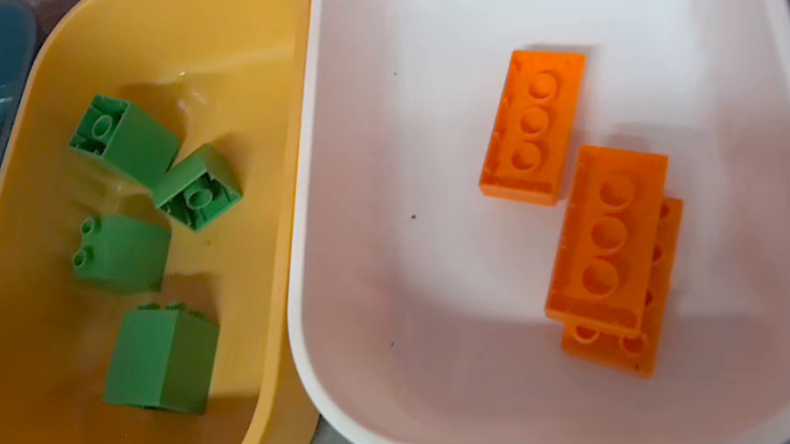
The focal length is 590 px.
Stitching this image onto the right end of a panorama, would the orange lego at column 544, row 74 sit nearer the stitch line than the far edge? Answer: no
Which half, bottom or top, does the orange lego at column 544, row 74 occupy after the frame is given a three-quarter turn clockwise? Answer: top
